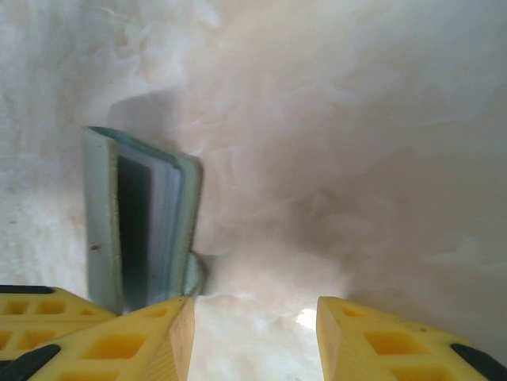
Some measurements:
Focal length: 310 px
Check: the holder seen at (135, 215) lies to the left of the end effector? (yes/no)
Yes.
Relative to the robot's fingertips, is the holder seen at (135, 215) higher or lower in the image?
Higher.
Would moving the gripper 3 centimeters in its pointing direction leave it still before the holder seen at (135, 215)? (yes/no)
Yes.
